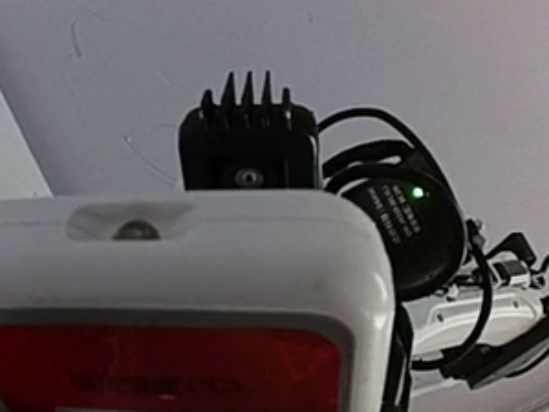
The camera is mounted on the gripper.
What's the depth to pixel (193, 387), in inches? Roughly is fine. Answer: approx. 3 in
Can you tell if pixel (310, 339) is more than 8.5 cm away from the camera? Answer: no
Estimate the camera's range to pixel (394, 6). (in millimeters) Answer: approx. 723 mm
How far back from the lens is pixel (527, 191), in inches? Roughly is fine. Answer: approx. 30 in
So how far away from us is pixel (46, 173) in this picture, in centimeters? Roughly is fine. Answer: approx. 78 cm
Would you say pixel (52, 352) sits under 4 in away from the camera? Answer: yes
